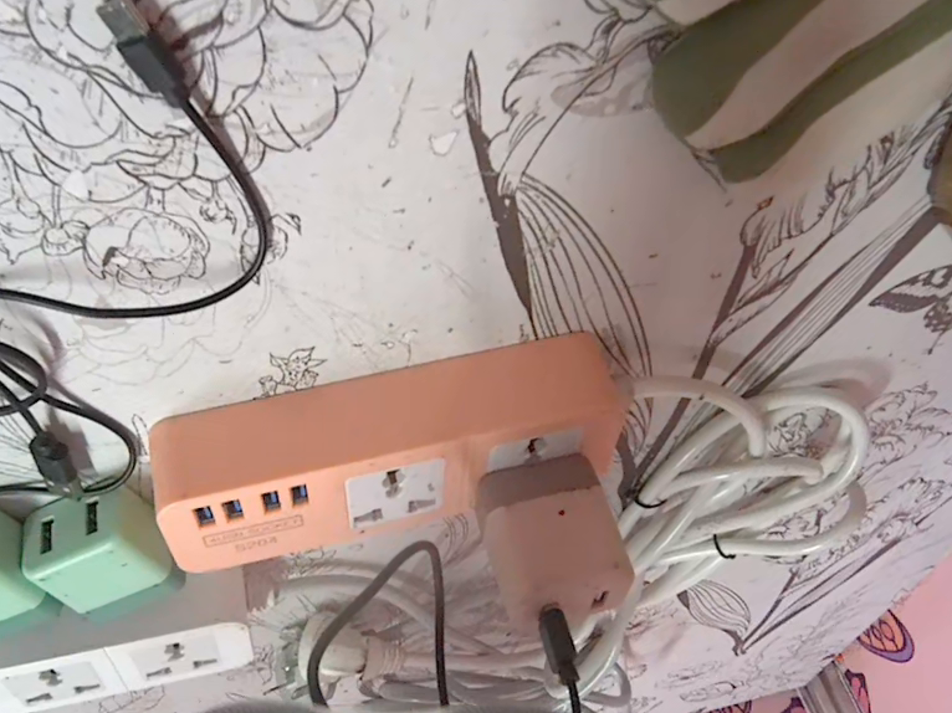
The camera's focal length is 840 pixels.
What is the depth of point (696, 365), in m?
0.325
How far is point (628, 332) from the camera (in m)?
0.298
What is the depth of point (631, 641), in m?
0.572
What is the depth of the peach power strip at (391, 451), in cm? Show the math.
Actual size ≈ 15.4 cm
Opposite edges: (156, 501), (624, 402)
Size in the image = √((624 - 156)² + (501 - 402)²) = 478 px
Depth = focal length × actual size / size in the image = 840 × 15.4 / 478 = 27.1 cm
